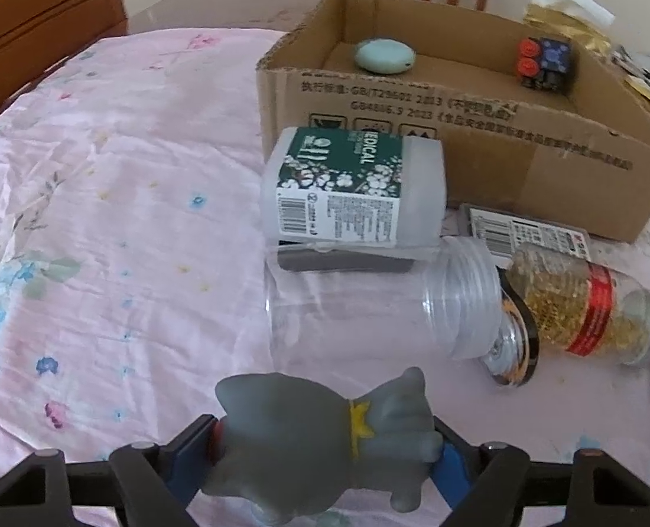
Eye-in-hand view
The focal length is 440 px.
Nearer to camera: the spot at pixel [532, 195], or the spot at pixel [172, 128]? Answer: the spot at pixel [532, 195]
Distance from camera: which is greater, the spot at pixel [163, 314] or the pink floral cloth at [48, 206]? Answer: the pink floral cloth at [48, 206]
What's the depth to the spot at pixel [447, 162] in cm? Answer: 24 cm
Which is closest to the camera between the spot at pixel [62, 280] and the spot at pixel [614, 442]? Answer: the spot at pixel [614, 442]
Depth estimate for the spot at pixel [9, 58], please. Measure in cm. Answer: 43 cm
